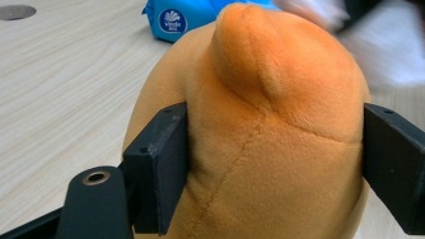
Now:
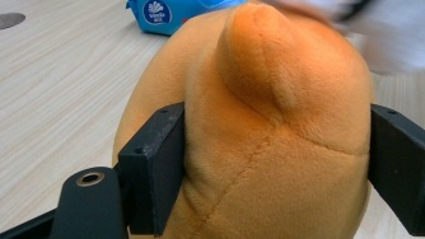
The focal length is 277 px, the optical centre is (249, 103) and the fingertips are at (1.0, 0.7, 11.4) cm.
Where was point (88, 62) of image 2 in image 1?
[100, 63]
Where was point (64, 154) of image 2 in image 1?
[75, 152]
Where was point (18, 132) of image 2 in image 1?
[27, 126]
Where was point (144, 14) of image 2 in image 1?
[159, 22]
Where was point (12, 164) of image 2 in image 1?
[20, 158]
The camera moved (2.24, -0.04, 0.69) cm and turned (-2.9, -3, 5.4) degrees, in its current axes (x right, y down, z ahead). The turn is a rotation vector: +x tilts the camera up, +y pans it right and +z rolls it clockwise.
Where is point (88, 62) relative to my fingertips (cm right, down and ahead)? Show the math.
In image 1: (100, 63)
Lens distortion: small
With the camera's turn undone = (100, 63) rotated by (2.9, 3, -5.4) degrees = (114, 63)
Disparity in x = 114 - 88 = 26 px
Pixels from centre = 114 - 249 = -135 px
Depth = (focal length × move right - pixels from centre × move ahead) / disparity = (277 × 2.24 - (-135) × 0.69) / 26 = (620.48 - (-93.15)) / 26 = 713.63 / 26 = 27.4 cm
Right of the camera ≈ -16.1 cm
Down from the camera ≈ -4.0 cm
From the fingertips = (right, down, depth) - fingertips = (-16.1, -4.0, 27.4) - (1.0, 0.7, 11.4) = (-17.1, -4.7, 16.0) cm
Would the fingertips close on that exact spot? no
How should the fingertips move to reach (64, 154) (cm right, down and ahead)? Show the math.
In image 1: (75, 152)
Lens distortion: small
With the camera's turn undone = (75, 152) rotated by (2.9, 3, -5.4) degrees = (100, 151)
Disparity in x = 100 - 64 = 36 px
Pixels from centre = 100 - 249 = -149 px
Depth = (focal length × move right - pixels from centre × move ahead) / disparity = (277 × 2.24 - (-149) × 0.69) / 36 = (620.48 - (-102.81)) / 36 = 723.29 / 36 = 20.1 cm
Right of the camera ≈ -13.6 cm
Down from the camera ≈ 3.8 cm
From the fingertips = (right, down, depth) - fingertips = (-13.6, 3.8, 20.1) - (1.0, 0.7, 11.4) = (-14.6, 3.1, 8.7) cm
Would the fingertips close on that exact spot? no
